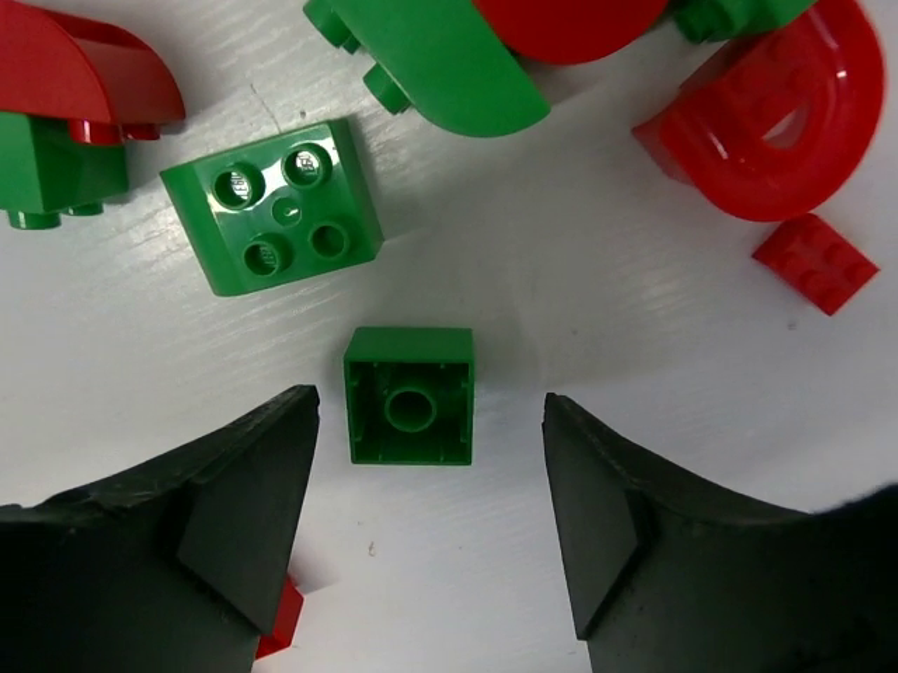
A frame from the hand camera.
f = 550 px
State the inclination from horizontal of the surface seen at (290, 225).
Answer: about 3 degrees
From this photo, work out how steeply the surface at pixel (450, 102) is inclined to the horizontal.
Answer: about 5 degrees
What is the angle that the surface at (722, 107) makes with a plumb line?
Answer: about 75 degrees
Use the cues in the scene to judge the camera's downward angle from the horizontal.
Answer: about 67 degrees
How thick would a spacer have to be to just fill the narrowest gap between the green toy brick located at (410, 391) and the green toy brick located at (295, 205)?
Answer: about 0.8 in
